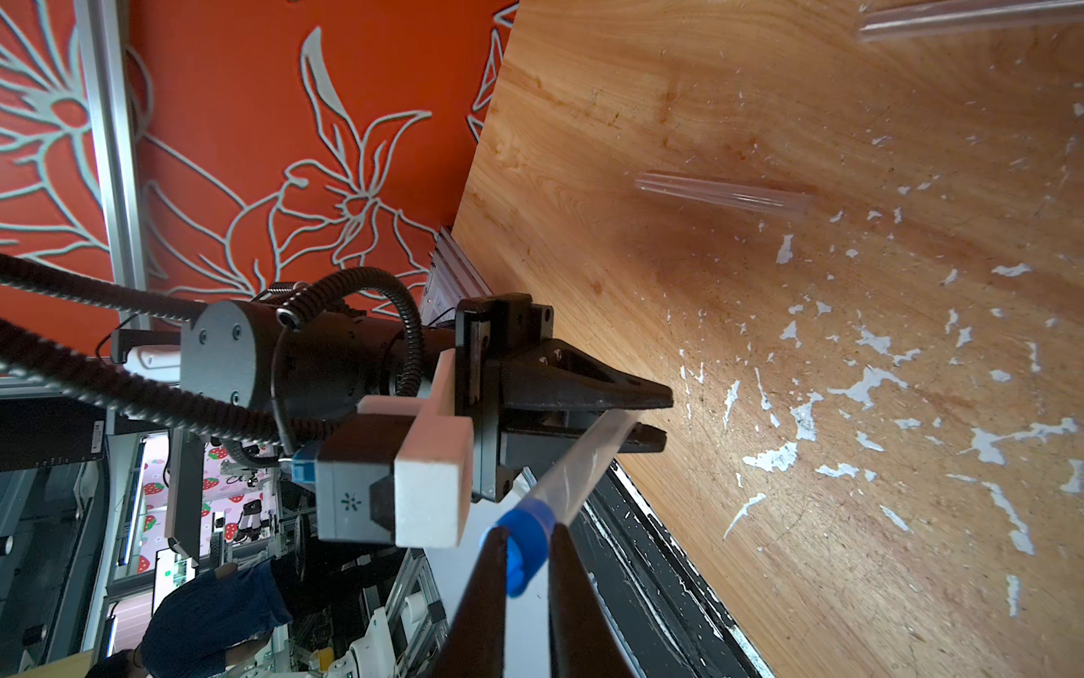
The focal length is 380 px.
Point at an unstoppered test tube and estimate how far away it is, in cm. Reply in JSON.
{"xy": [720, 194], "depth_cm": 29.3}
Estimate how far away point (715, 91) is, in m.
0.297
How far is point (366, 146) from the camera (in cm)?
57.4
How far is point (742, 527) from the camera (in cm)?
28.3
